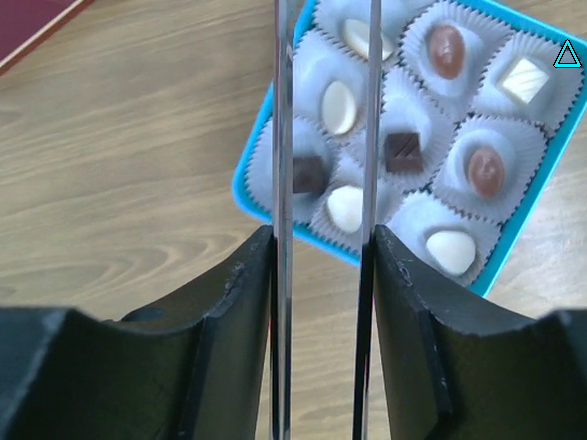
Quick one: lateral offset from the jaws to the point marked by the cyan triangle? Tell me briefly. About 15.3 cm to the right, I think.
